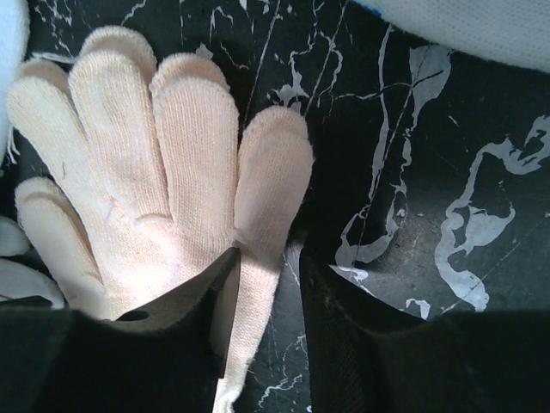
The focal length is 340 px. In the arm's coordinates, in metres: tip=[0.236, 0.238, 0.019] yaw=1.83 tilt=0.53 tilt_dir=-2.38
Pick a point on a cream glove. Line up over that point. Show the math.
Cream glove: pixel (161, 194)
Where the gripper would land: (270, 254)
Error right in the image ≈ -0.044 m
Error up in the image ≈ 0.027 m
Image right, in the arm's axes = (cos(yaw), sin(yaw)) = (cos(1.83), sin(1.83)) = (-0.256, 0.967)
Image up, in the arm's axes = (-sin(yaw), cos(yaw)) = (-0.967, -0.256)
Move = error right × image right + error up × image up = -0.044 × (-0.256, 0.967) + 0.027 × (-0.967, -0.256) = (-0.015, -0.049) m
New position = tip + move = (0.236, 0.238) + (-0.015, -0.049) = (0.221, 0.189) m
Distance to move = √((-0.015)² + (-0.049)²) = 0.051 m
Lined up before the move (within 0.02 m)? 0.051 ≥ 0.02, so no
